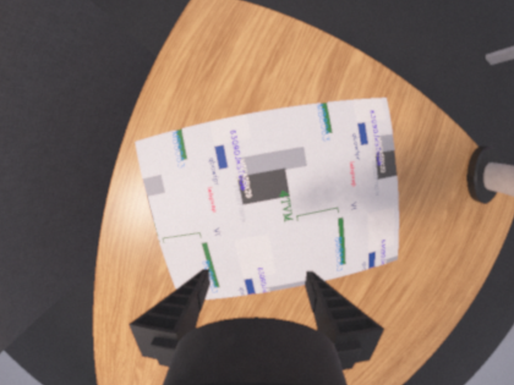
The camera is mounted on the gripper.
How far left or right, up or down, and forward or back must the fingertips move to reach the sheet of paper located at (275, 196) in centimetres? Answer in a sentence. In the end effector's own frame, reaching the sheet of paper takes a move of 1.9 centimetres to the right, 3.1 centimetres up and 11.0 centimetres forward.
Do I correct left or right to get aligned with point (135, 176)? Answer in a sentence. With the gripper as reference, point (135, 176) sits to the left.
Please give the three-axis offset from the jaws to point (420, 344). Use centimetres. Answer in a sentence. In gripper coordinates, the offset from the fingertips to point (420, 344) is 32.0 centimetres to the right, 26.9 centimetres down and 10.7 centimetres forward.
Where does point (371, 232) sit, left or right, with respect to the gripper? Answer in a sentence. The lateral correction needed for point (371, 232) is to the right.
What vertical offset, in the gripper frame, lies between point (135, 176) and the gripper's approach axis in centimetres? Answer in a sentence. The up/down move of the end effector in its own frame that lines it up with point (135, 176) is 5.4 centimetres up.
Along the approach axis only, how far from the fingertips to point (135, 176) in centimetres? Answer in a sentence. Counting only the direction the gripper points, point (135, 176) is ahead of the jaw tips by 10.8 centimetres.
